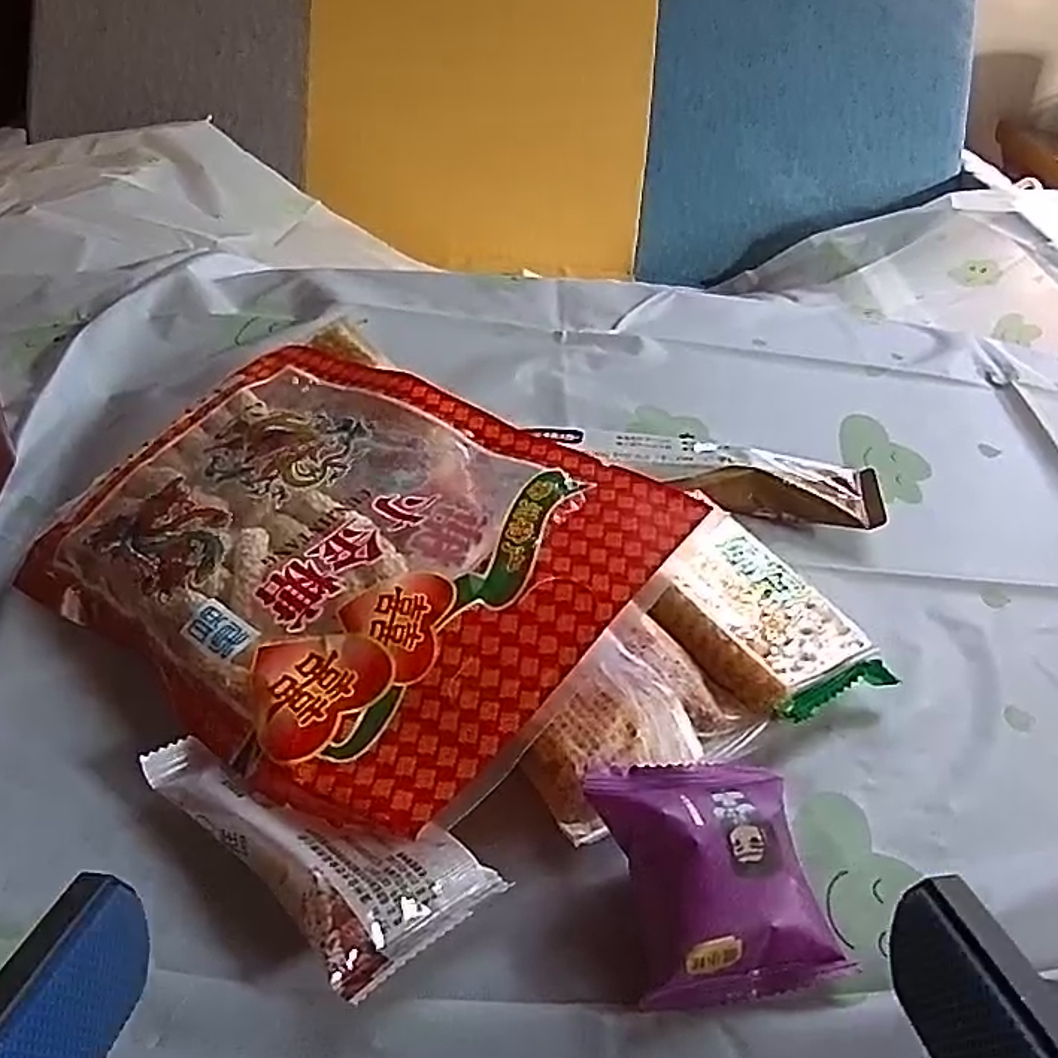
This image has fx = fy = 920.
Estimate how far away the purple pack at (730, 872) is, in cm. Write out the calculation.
Actual size ≈ 4.0 cm
Endpoints: (634, 899), (798, 854)
Apparent size = √((798 − 634)² + (899 − 854)²) = 170 px
Distance from the camera = focal length × actual size / apparent size = 920 × 4.0 / 170 = 21.6 cm
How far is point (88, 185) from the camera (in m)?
0.608
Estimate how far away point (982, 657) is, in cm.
29.9
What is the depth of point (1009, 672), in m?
0.295
